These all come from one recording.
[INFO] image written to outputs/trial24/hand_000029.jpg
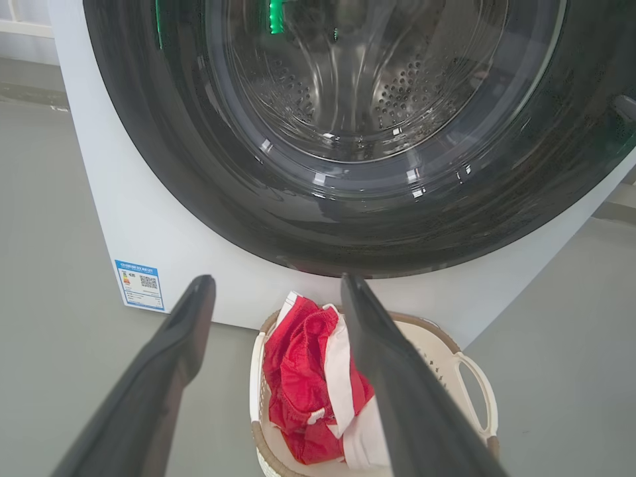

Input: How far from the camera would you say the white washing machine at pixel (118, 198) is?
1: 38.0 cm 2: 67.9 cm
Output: 1: 38.0 cm
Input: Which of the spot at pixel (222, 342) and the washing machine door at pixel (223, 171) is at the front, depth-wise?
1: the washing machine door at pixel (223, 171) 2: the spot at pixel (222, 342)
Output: 1: the washing machine door at pixel (223, 171)
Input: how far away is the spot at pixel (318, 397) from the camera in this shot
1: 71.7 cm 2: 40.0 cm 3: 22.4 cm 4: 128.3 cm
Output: 2: 40.0 cm
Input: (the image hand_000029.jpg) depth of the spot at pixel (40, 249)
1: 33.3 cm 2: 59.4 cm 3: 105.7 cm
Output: 2: 59.4 cm
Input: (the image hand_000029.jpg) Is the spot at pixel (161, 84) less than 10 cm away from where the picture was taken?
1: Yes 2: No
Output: 2: No
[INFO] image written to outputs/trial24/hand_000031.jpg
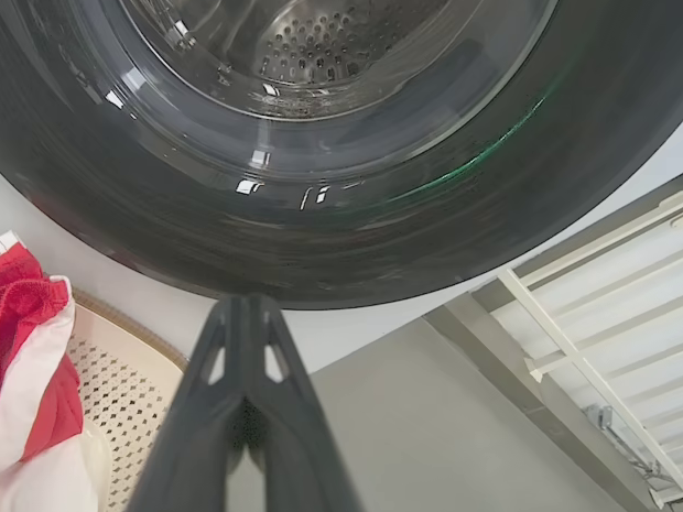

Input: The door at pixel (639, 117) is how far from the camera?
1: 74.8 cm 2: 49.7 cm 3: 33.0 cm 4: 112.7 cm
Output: 3: 33.0 cm
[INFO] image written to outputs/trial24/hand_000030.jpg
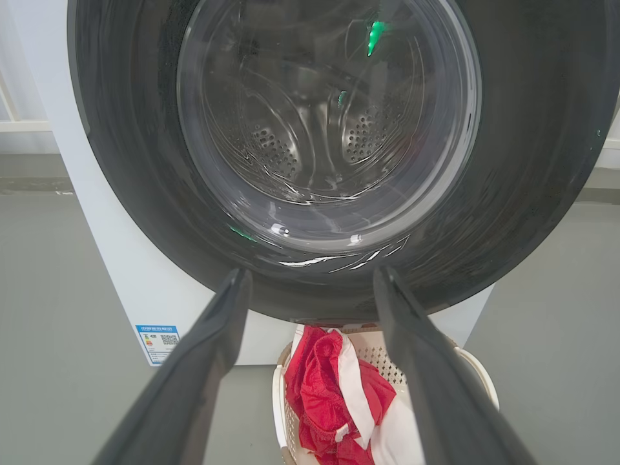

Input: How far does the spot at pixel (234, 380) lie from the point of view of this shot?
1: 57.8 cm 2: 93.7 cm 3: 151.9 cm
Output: 1: 57.8 cm
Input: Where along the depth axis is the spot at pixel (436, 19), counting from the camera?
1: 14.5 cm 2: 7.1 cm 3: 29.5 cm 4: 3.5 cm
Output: 3: 29.5 cm
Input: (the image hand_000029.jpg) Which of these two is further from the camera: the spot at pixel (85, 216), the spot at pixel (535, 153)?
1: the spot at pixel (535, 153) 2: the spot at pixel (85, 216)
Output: 2: the spot at pixel (85, 216)
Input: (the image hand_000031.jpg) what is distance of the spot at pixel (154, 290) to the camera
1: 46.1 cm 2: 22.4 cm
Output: 1: 46.1 cm
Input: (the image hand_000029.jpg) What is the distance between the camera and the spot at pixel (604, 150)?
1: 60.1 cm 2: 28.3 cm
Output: 2: 28.3 cm
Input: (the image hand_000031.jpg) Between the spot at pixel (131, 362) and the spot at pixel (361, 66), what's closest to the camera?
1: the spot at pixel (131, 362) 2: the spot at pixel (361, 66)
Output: 2: the spot at pixel (361, 66)
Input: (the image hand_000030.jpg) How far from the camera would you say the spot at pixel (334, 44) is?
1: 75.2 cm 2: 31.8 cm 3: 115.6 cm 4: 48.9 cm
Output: 2: 31.8 cm
